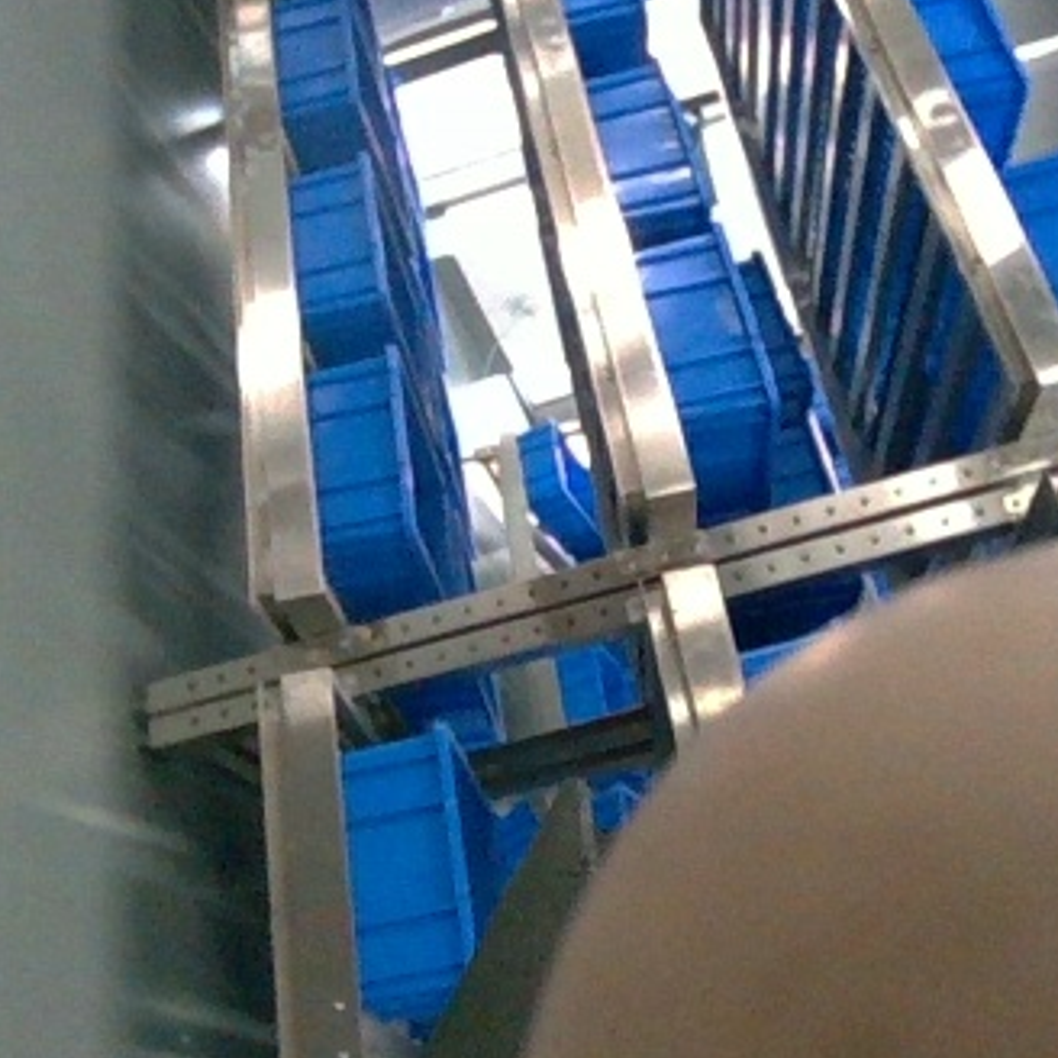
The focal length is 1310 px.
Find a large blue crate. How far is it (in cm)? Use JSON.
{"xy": [720, 375], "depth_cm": 179.8}
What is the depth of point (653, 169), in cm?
199.9
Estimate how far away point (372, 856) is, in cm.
162.5
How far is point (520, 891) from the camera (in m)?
0.103
